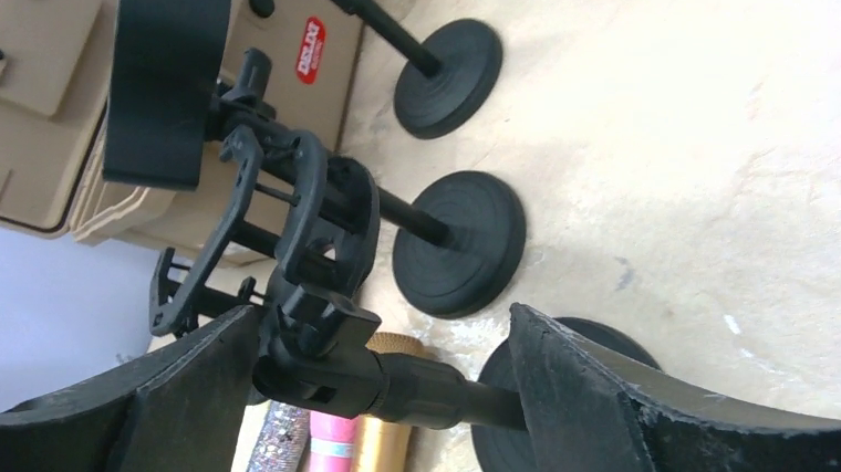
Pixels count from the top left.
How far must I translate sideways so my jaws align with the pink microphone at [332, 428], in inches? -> 1.3 inches to the left
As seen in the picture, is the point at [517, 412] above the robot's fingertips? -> no
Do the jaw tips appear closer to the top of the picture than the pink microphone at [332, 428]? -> yes
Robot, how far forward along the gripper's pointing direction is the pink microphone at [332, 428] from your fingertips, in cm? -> 5.8 centimetres
